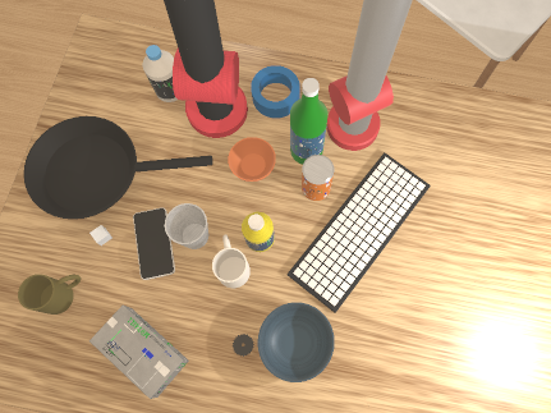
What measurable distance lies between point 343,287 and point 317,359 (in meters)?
0.155

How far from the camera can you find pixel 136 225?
118.4cm

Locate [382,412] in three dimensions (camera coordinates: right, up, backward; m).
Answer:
(0.214, -0.408, -1.066)

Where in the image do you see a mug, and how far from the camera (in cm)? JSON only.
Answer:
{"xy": [42, 290], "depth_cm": 115.2}

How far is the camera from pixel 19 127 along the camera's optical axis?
2.032 metres

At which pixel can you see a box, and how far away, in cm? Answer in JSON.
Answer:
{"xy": [138, 352], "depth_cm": 105.5}

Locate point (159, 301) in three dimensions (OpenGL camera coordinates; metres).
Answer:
(-0.241, -0.197, -1.144)

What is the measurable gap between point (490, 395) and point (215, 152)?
78.1 centimetres

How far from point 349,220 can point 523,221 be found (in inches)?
15.52

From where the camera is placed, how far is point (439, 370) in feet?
3.555

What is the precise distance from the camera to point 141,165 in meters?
1.182

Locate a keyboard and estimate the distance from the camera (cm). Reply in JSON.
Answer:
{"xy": [358, 232], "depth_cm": 115.7}

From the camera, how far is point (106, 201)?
1.206 metres

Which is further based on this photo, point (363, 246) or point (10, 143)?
point (10, 143)

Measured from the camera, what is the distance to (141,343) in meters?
1.059

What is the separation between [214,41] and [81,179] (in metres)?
0.474

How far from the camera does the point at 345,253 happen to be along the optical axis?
1.141 metres

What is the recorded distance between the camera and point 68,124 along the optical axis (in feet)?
4.026
